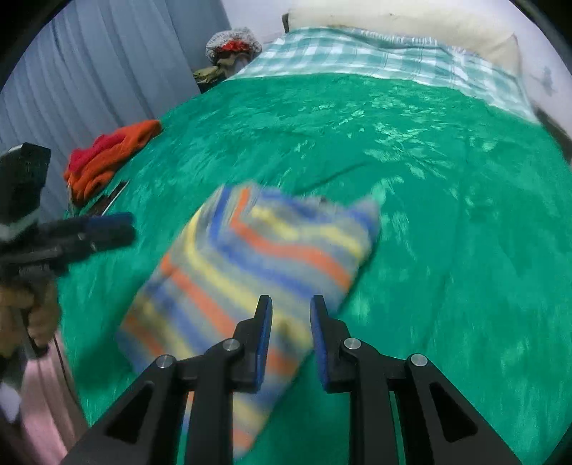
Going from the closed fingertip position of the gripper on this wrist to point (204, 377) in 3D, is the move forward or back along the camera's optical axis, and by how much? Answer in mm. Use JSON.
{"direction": "back", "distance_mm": 72}

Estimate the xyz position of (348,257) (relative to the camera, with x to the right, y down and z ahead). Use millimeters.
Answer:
(47, 10, 181)

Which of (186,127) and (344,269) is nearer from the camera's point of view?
(344,269)

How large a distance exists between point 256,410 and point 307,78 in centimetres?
95.4

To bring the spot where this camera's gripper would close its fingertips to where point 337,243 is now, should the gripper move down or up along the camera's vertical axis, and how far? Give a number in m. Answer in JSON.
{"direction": "up", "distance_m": 0.039}

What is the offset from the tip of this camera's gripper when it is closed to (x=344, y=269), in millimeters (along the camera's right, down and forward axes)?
(42, -18, 48)

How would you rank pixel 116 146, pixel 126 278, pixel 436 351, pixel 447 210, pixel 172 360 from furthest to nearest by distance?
pixel 116 146
pixel 126 278
pixel 447 210
pixel 436 351
pixel 172 360

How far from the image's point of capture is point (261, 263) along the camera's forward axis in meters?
0.192

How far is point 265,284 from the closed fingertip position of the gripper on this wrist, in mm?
54

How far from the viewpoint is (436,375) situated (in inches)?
2.26

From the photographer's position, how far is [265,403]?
0.128 m

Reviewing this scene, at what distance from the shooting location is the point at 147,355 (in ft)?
0.526

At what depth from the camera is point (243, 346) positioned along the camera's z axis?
0.247 feet

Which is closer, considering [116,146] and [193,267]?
[193,267]

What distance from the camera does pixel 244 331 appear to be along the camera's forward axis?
8.8 centimetres

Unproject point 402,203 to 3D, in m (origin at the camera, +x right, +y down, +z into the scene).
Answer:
(0.121, -0.047, 0.218)

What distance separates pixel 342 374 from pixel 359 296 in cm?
11.2

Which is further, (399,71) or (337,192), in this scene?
(399,71)

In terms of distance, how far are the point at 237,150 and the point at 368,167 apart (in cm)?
23.7

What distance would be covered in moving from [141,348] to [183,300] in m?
0.072

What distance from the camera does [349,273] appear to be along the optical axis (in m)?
0.176

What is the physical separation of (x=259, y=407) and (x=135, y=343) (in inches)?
5.74

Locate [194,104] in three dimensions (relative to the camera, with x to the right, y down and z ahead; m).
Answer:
(-0.467, -0.676, 0.821)

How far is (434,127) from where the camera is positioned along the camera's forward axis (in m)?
0.315

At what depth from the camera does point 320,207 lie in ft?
0.754

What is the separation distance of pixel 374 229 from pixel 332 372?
16.0cm

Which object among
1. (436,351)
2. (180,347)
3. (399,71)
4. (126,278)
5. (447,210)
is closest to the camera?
(436,351)
